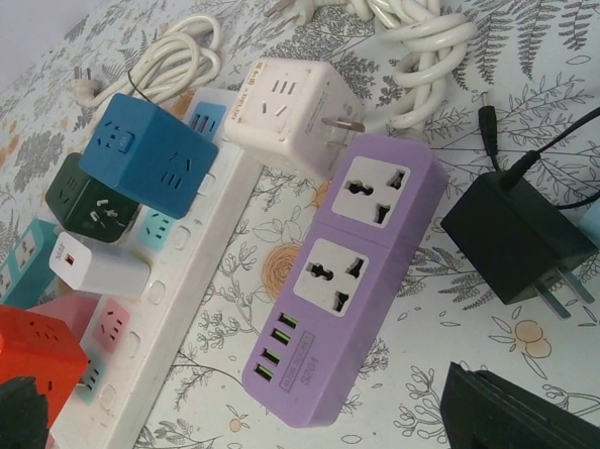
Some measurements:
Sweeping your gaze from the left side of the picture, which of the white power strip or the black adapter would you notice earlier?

the white power strip

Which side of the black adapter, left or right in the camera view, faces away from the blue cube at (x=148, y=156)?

right

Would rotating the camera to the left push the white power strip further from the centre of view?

no

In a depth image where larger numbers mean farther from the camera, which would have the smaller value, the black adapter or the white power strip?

the black adapter

